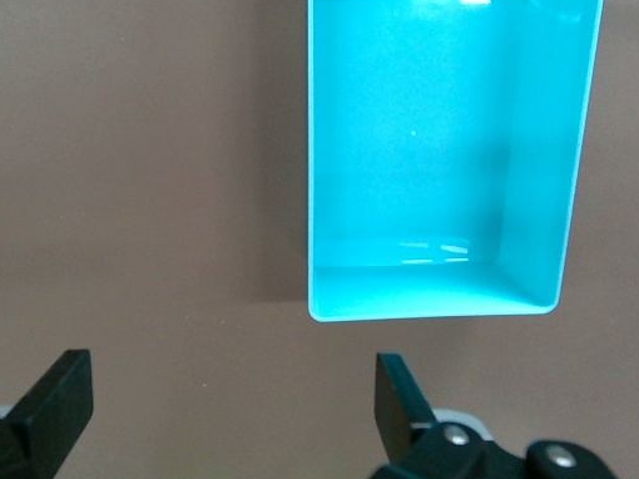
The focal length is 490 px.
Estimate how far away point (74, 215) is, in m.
0.528
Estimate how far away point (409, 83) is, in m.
0.502
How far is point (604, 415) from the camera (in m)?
0.613
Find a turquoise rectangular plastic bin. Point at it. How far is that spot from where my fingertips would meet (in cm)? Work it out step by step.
Where the fingertips would meet: at (237, 364), depth: about 16.4 cm
Turquoise rectangular plastic bin: at (451, 59), depth: about 49.7 cm
Forward = object depth - fingertip depth = 49.7 - 16.4 = 33.3 cm
Right of the fingertips: about 19.8 cm
Down from the fingertips: about -19.1 cm
Total distance = sqrt(forward^2 + right^2 + down^2) = sqrt(33.3^2 + 19.8^2 + (-19.1)^2) = 43.2 cm
